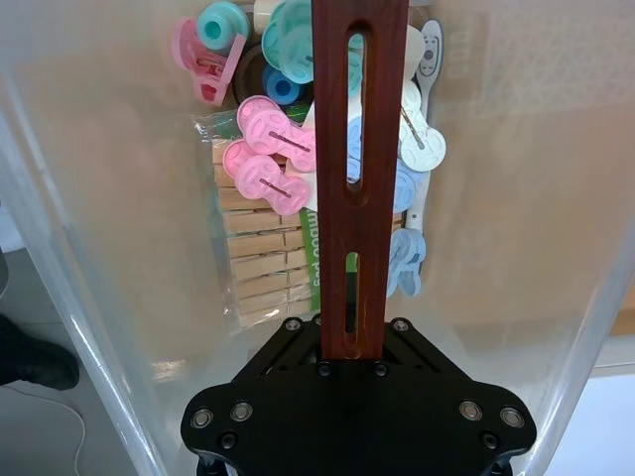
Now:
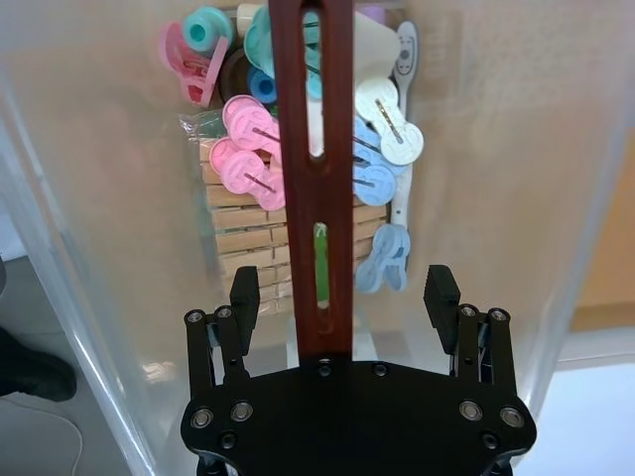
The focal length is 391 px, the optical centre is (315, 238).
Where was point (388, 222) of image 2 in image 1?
[403, 227]
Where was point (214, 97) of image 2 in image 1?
[228, 96]
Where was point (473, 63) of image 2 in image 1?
[499, 65]
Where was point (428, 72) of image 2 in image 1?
[451, 74]
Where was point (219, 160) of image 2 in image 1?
[233, 163]
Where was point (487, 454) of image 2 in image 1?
on the gripper
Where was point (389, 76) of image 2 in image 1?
[412, 78]
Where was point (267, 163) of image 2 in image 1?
[282, 166]
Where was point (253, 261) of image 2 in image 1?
[265, 265]
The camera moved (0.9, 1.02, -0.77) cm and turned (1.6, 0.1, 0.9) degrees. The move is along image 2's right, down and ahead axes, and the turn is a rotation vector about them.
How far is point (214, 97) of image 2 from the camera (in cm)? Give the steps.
Match in image 1: (228, 96)
Lens distortion: small
With the camera's turn undone = (228, 96) rotated by (-1.6, -0.1, -0.9) degrees = (226, 110)
Disparity in y = 110 - 97 = 13 px
Pixels from centre = 110 - 238 = -128 px
Depth = (focal length * move down - pixels from centre * move ahead) / disparity = (391 * 1.02 - (-128) * (-0.77)) / 13 = (398.82 - 98.56) / 13 = 300.26 / 13 = 23.1 cm
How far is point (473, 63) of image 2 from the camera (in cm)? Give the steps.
Match in image 1: (499, 65)
Lens distortion: small
With the camera's turn undone = (499, 65) rotated by (-1.6, -0.1, -0.9) degrees = (493, 75)
Disparity in x = 493 - 473 = 20 px
Pixels from centre = 493 - 315 = 178 px
Depth = (focal length * move right - pixels from centre * move ahead) / disparity = (391 * 0.9 - 178 * (-0.77)) / 20 = (351.9 - (-137.06)) / 20 = 488.96 / 20 = 24.4 cm
